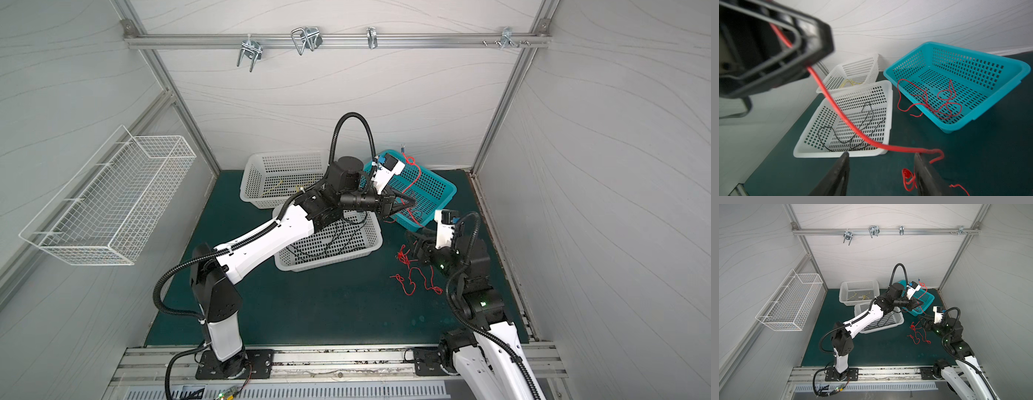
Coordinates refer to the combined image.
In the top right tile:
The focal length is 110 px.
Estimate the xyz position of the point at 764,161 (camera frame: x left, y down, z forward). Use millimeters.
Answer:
(583, 311, 556)

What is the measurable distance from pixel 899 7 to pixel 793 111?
82.1 cm

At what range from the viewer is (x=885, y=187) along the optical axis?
301 mm

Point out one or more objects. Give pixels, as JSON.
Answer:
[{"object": "red cable", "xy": [848, 122]}]

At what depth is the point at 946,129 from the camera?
0.808 feet

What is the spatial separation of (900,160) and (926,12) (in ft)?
1.751

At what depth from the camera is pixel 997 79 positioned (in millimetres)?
330

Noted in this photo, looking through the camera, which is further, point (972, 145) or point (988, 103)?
point (972, 145)

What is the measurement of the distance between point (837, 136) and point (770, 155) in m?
0.419

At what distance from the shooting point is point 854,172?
35.8cm

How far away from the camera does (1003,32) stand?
0.410 meters

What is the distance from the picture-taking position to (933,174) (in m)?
0.066

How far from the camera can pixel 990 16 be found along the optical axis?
393 millimetres

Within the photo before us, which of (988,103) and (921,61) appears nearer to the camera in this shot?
(988,103)

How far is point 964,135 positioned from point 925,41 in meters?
0.412

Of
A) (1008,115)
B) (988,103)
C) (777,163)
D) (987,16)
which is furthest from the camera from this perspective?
(777,163)

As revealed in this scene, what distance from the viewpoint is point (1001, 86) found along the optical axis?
32.7cm

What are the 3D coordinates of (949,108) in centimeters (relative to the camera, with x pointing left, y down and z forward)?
(-24.1, 4.1, 38.0)
